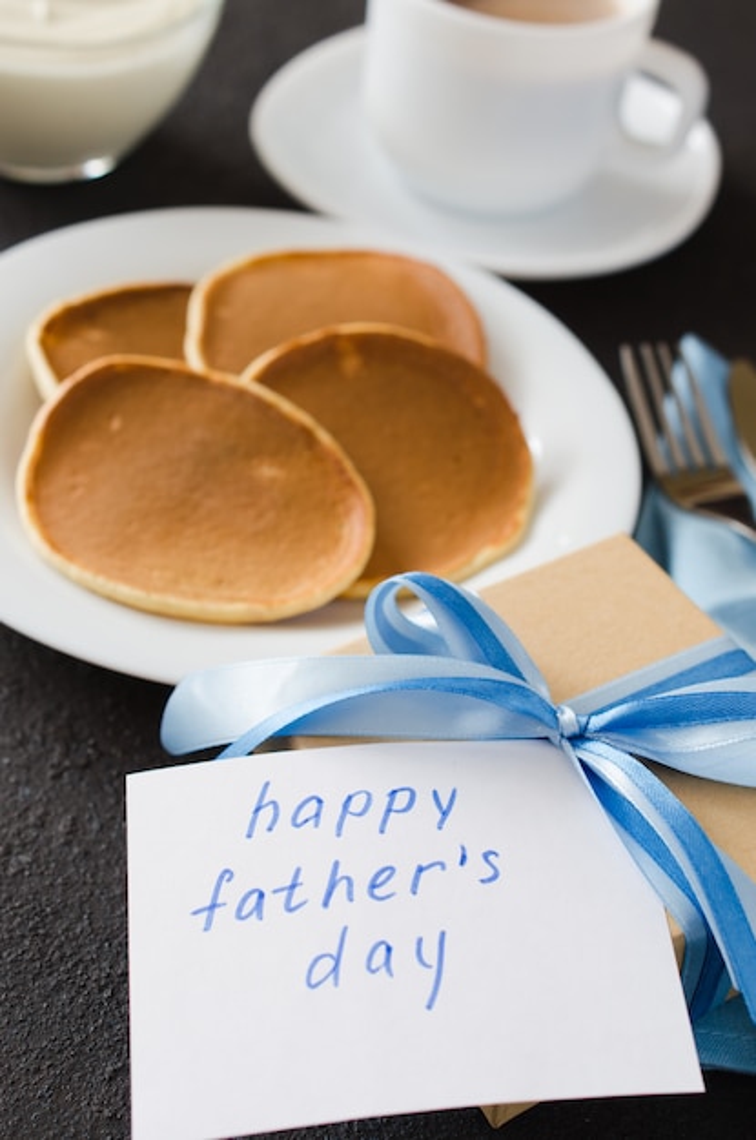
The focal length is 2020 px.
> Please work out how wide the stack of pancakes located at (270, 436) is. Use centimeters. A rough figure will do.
approx. 11 cm
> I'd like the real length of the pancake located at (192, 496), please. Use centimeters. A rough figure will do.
approx. 8 cm
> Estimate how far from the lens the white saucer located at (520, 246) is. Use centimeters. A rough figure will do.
approx. 56 cm
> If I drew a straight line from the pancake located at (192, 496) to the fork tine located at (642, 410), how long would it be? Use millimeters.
approx. 124 mm
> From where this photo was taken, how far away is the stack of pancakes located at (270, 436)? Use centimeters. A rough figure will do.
approx. 46 cm
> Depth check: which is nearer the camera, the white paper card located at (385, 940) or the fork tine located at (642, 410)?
the white paper card
